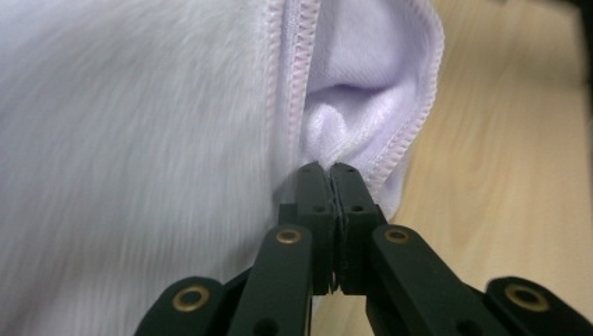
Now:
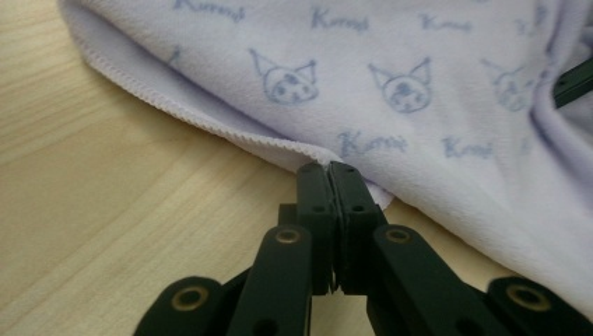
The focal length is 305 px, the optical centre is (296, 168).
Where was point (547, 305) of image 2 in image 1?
on the gripper
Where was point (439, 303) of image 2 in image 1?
on the gripper
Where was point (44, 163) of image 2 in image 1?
out of view
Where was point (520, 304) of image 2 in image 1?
on the gripper
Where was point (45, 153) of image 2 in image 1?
out of view
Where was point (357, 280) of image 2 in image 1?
on the gripper
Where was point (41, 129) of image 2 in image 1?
out of view
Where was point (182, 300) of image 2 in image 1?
on the gripper
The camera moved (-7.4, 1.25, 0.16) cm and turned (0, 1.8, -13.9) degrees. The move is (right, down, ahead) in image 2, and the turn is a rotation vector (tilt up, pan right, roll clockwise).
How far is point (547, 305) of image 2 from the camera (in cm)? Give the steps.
Match in image 1: it moves with the camera, so can't triangulate
Depth by eye ≈ 5.2 cm
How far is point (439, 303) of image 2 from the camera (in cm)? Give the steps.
Match in image 1: it moves with the camera, so can't triangulate
Depth by eye ≈ 5.0 cm
